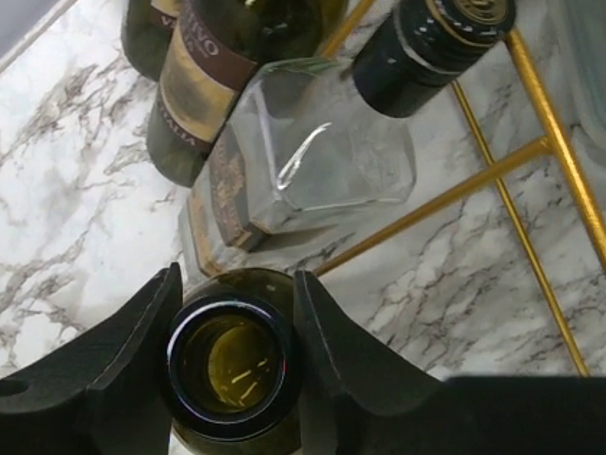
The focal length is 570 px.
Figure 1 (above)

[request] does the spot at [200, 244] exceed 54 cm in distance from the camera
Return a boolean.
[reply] false
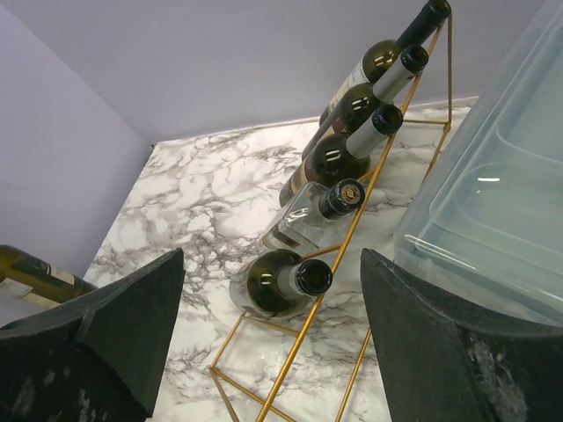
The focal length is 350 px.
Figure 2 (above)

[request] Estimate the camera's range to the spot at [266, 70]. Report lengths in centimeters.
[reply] 67.1
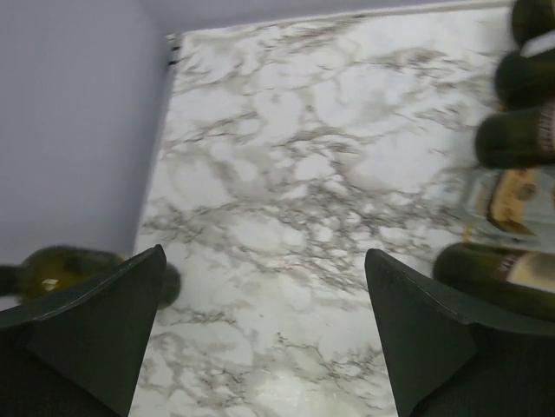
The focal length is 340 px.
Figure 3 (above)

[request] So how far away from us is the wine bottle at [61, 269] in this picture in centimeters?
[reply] 32.1
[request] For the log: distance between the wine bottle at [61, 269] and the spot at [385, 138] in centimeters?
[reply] 41.8
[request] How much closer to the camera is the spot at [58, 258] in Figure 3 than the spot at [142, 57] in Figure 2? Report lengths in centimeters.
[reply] 38.8
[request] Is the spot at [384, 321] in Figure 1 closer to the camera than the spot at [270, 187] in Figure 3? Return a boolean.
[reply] true
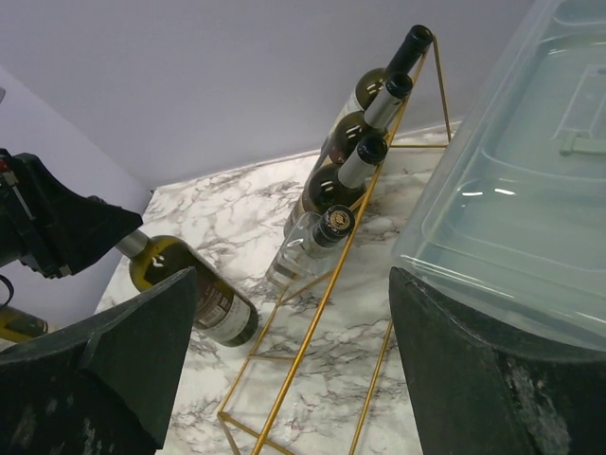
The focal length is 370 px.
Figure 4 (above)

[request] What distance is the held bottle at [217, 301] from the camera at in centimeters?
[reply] 45.8
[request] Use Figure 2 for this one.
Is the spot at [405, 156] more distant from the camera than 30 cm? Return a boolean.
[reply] true
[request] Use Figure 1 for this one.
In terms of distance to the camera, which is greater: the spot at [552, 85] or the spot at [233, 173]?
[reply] spot at [552, 85]
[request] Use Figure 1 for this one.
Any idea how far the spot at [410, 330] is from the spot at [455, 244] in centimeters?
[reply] 6.2
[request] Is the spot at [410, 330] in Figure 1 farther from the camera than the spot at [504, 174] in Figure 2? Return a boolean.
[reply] true
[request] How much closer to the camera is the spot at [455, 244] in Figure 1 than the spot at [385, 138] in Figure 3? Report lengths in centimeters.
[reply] 10.6
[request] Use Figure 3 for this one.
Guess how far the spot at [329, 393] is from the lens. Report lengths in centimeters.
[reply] 42.0
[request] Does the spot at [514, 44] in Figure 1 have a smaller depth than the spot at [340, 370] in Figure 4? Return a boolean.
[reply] true
